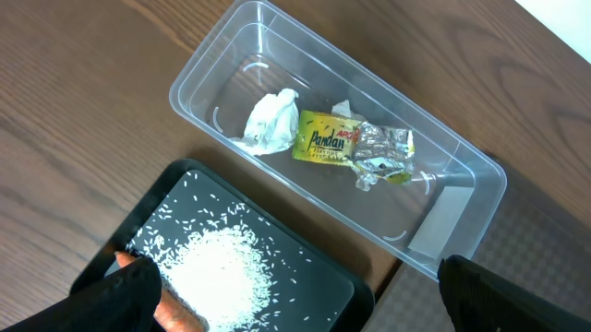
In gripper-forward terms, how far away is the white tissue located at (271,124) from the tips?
I'd say 241mm.
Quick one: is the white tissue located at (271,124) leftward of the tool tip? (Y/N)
Y.
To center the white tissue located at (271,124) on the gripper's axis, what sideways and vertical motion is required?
Shift 28mm left and 30mm down.
